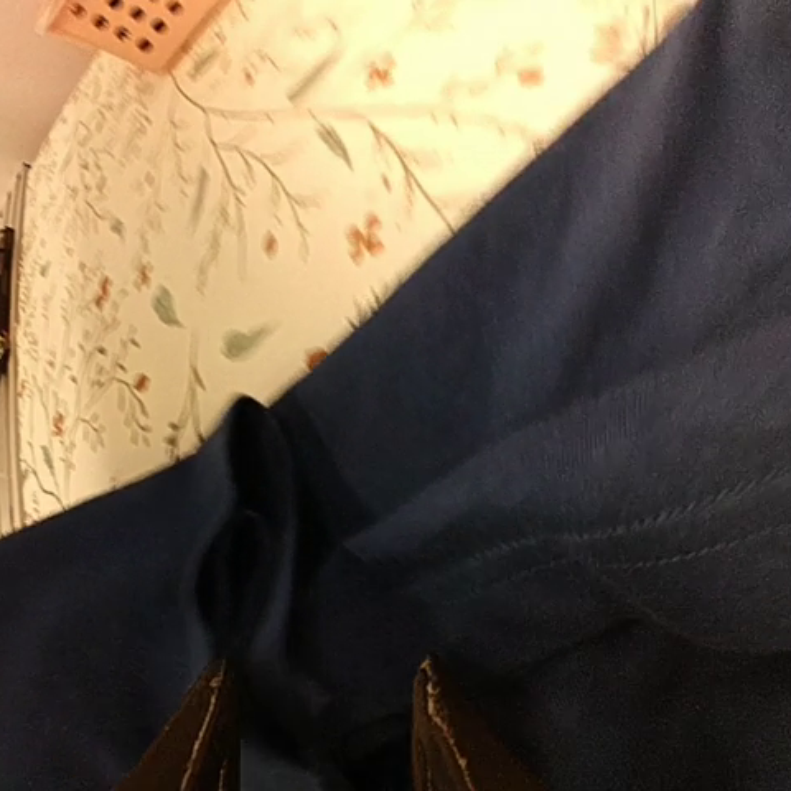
Which vertical rule-of-thirds line is the navy garment at column 556, row 478 nearer to: right or left?
(A) right (B) left
(A) right
Going by the picture, should the navy garment at column 556, row 478 be shifted right or left to make it more off-centre?
(A) right (B) left
(A) right
